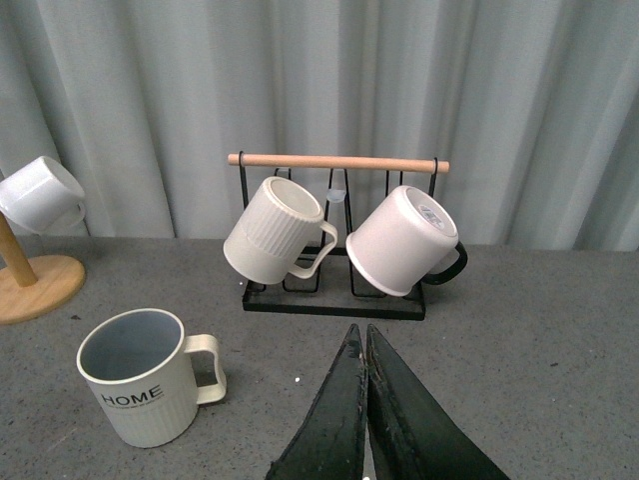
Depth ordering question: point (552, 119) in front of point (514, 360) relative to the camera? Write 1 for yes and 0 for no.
0
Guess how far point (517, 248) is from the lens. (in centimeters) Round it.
63
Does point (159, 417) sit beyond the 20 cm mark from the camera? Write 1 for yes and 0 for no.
1
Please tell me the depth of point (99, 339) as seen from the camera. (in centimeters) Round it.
33
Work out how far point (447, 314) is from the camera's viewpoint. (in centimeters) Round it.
50
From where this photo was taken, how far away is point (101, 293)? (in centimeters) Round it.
53
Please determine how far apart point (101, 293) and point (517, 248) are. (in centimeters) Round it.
62
